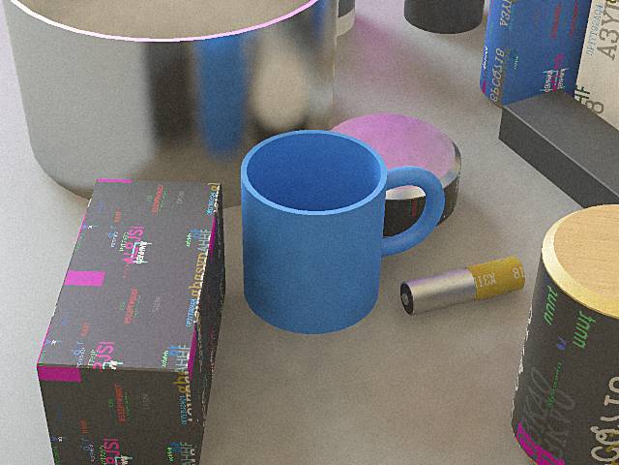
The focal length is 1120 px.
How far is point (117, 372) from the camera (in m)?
0.460
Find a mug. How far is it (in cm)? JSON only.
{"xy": [321, 248], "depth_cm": 54.4}
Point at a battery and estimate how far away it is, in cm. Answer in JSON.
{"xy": [461, 286], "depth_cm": 58.7}
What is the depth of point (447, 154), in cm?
64.7
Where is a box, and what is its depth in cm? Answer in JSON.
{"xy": [136, 326], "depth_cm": 47.8}
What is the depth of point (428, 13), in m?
0.825
